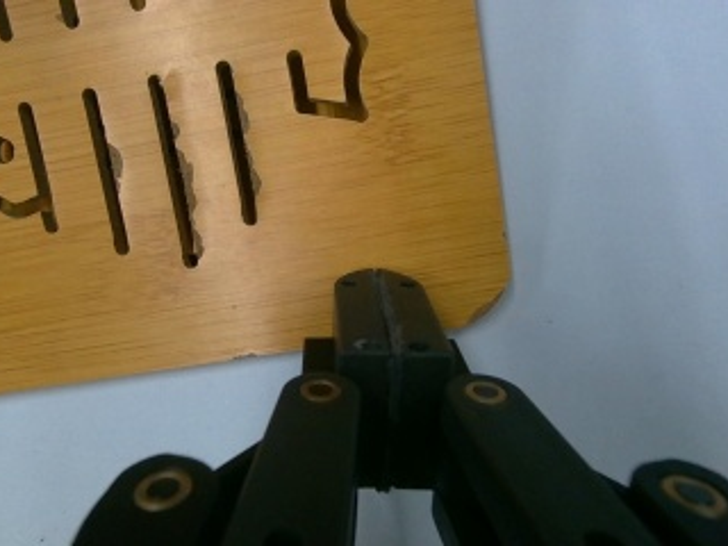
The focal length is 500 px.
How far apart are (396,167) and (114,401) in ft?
0.286

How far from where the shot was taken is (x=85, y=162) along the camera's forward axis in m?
0.113

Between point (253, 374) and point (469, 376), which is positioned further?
point (253, 374)

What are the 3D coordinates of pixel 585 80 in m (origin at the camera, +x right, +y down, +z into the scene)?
(0.053, -0.046, 0.122)

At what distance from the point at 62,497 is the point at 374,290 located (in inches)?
3.62

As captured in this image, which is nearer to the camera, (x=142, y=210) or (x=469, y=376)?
(x=469, y=376)

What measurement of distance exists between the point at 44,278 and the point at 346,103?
83 millimetres

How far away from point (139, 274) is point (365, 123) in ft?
0.207

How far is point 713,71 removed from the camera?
0.120 metres

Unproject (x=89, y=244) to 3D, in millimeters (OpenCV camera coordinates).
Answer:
(-65, -7, 112)

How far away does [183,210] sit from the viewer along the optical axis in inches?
4.44

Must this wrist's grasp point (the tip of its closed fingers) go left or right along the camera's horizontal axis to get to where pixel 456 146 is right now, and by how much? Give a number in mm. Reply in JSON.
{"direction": "right", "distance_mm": 21}

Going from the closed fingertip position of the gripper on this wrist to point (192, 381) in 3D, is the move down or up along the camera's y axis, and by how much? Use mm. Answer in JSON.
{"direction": "down", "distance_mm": 19}

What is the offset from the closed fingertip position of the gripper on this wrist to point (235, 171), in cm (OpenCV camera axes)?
(-3.0, -3.0, 0.1)

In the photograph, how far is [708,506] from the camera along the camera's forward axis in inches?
2.10

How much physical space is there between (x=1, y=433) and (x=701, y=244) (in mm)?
170

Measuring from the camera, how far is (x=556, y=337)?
11.2 centimetres

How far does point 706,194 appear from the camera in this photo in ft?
0.379

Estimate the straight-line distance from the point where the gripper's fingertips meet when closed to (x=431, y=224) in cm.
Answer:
2.3

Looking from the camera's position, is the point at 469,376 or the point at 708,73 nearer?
the point at 469,376

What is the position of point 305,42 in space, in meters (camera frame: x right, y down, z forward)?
(-0.014, -0.054, 0.115)

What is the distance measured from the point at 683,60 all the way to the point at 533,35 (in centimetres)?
3.4

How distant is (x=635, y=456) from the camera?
107mm

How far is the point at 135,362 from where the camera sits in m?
0.112

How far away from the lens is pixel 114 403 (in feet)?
0.376
